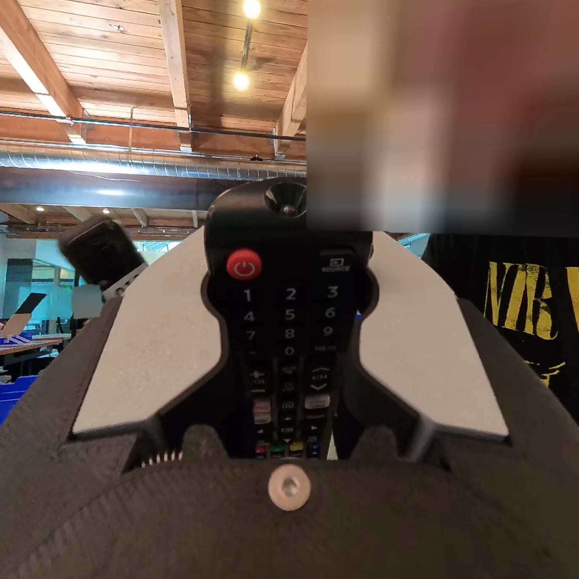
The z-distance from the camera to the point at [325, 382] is 12.7 cm.
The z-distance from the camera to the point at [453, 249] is 42.3 cm.
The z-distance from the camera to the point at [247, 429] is 13.8 cm.
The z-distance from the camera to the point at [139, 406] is 6.7 cm.
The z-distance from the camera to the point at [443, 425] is 6.3 cm.
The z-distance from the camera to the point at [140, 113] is 392.8 cm.
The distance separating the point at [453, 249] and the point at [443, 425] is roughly 40.9 cm.
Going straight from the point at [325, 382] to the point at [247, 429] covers 3.7 cm.
